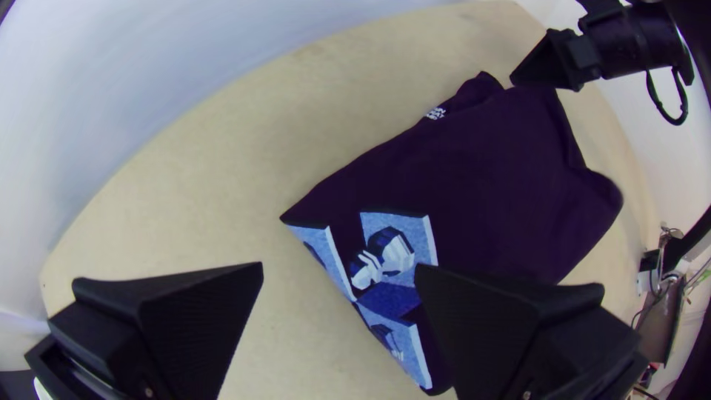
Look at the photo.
[request] The surface at column 416, row 320 — depth (millimetres)? No need to be exact. Leave out the unit.
[reply] 154
[request] hey which is further back, the surface at column 240, row 148 or the surface at column 384, row 373
[reply] surface at column 240, row 148
[request] What is the distance between the surface at column 416, row 320 and the surface at column 436, row 298, measured point to point (millimetres)? No need to be exact. Leave out the unit.
[reply] 81
[request] If I drew a straight line from the surface at column 197, row 382 to the surface at column 384, row 373, how long would it be (millimetres)? No need to be exact. Leave out the unit.
[reply] 190
[request] quick q: the surface at column 197, row 382 under 100 millimeters from the cam?
[reply] yes
